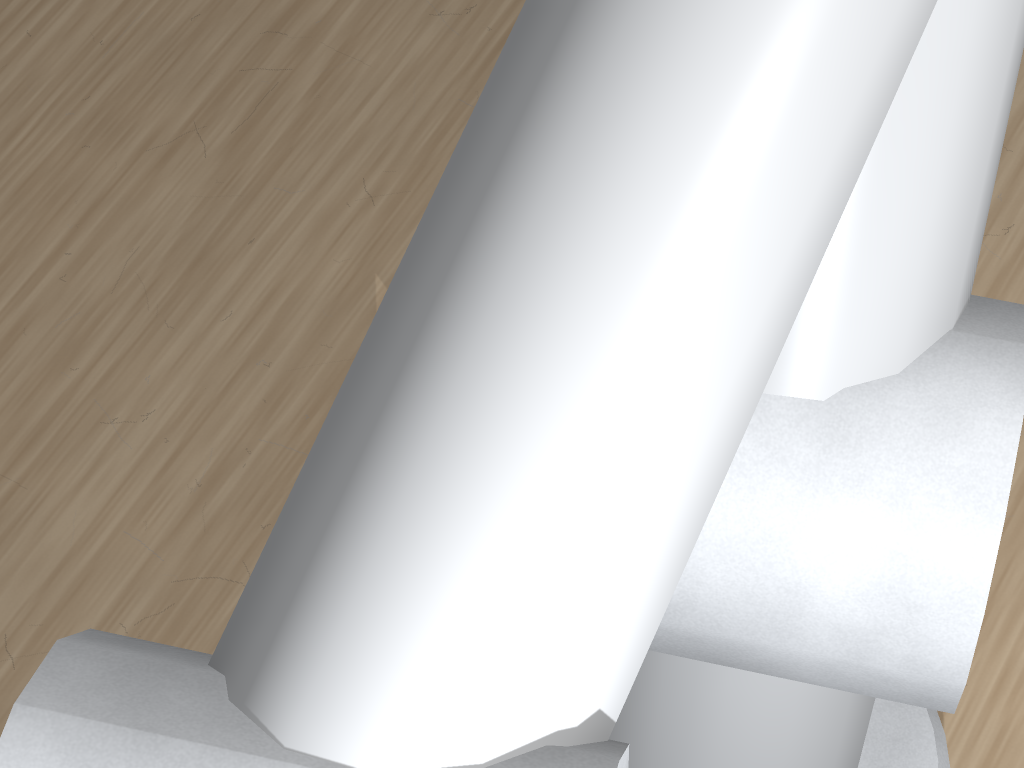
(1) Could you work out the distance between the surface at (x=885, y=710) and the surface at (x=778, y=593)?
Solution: About 17.2 centimetres.
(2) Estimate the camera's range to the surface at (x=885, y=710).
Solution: About 74.3 centimetres.
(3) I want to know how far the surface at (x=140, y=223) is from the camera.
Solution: About 89.1 centimetres.
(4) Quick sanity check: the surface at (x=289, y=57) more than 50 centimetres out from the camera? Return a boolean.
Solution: True
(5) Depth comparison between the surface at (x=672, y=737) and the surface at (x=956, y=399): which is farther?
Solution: The surface at (x=672, y=737).
